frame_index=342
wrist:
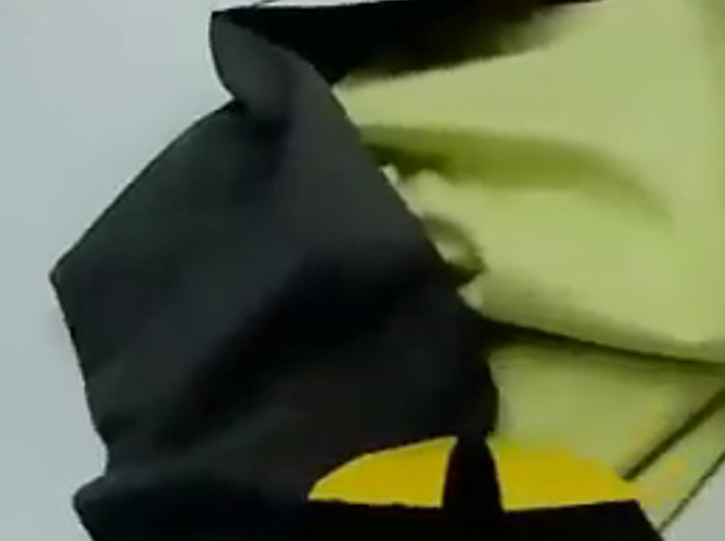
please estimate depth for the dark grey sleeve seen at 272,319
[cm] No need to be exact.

~15 cm

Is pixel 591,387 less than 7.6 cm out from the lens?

no

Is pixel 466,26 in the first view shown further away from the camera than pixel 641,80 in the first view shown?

yes

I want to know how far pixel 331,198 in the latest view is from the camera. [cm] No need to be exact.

~16 cm

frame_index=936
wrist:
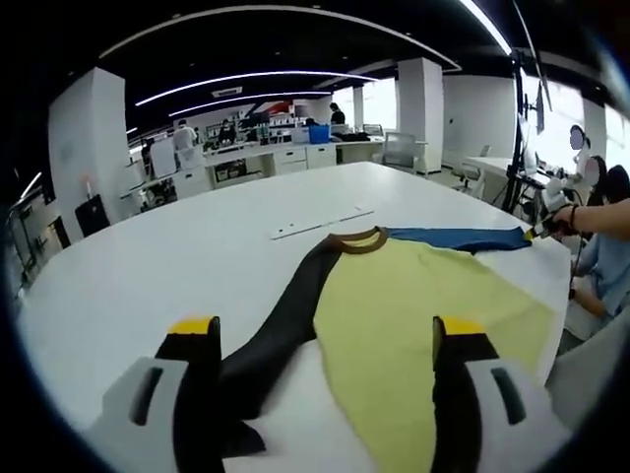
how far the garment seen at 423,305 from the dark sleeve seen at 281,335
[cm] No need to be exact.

~20 cm

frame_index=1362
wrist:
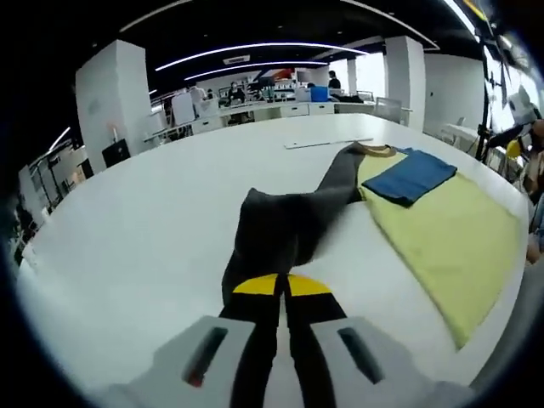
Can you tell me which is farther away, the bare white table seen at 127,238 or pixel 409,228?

the bare white table seen at 127,238

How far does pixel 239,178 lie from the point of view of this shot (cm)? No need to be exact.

~36 cm

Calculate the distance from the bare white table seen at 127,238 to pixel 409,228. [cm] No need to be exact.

~44 cm

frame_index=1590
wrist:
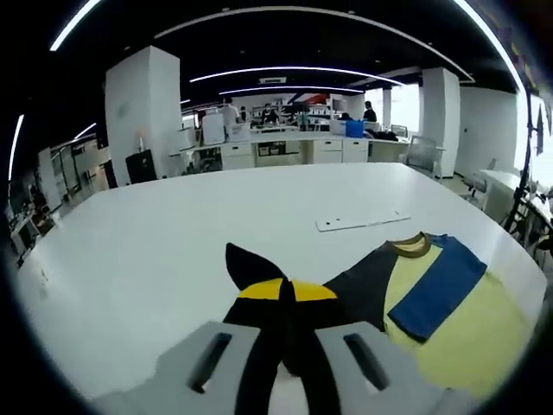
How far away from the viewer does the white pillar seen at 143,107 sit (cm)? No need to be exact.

~152 cm

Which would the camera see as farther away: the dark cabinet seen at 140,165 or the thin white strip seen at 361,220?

the dark cabinet

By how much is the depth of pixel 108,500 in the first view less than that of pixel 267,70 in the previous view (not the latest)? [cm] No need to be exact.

521 cm

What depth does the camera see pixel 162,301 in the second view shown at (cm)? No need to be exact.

~29 cm

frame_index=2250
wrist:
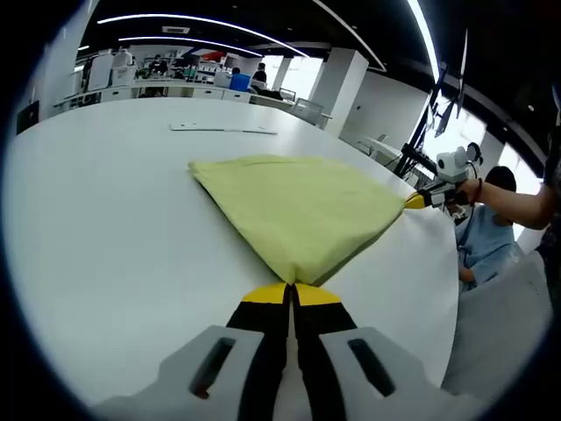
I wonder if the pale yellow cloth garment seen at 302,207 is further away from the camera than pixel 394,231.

no

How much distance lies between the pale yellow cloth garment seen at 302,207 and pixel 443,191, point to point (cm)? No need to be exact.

~34 cm

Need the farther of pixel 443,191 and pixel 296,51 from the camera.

pixel 296,51

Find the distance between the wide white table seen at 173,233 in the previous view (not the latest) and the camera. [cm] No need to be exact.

~44 cm

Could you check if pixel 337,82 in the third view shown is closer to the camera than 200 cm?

no

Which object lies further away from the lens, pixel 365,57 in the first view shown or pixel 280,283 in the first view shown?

pixel 365,57 in the first view shown

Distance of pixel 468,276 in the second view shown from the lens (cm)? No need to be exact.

~30 cm

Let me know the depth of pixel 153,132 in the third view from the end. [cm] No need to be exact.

~177 cm

